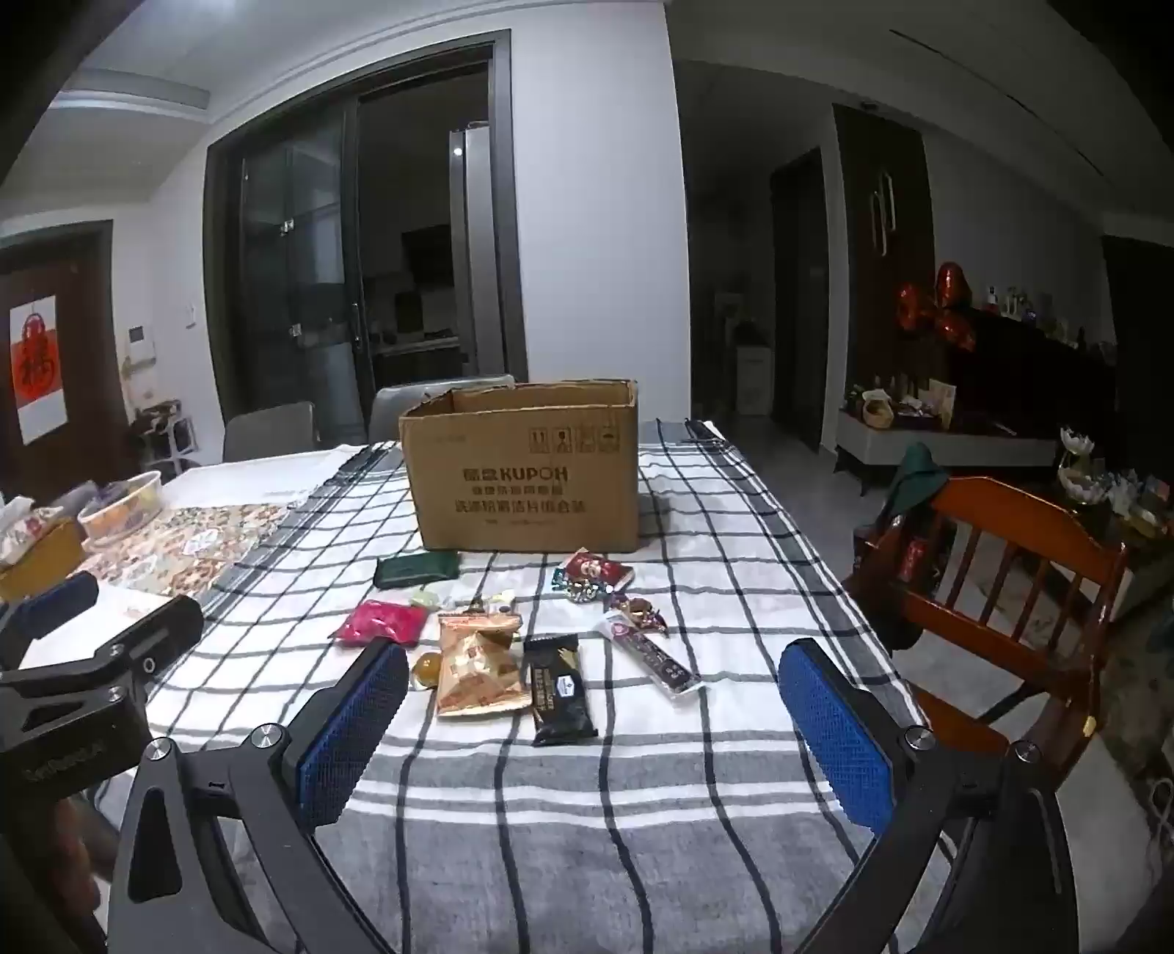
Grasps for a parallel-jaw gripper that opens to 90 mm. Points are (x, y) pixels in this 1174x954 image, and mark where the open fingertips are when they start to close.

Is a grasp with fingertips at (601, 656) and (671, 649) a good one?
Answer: Yes

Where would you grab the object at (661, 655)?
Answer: [[618, 663], [682, 627]]

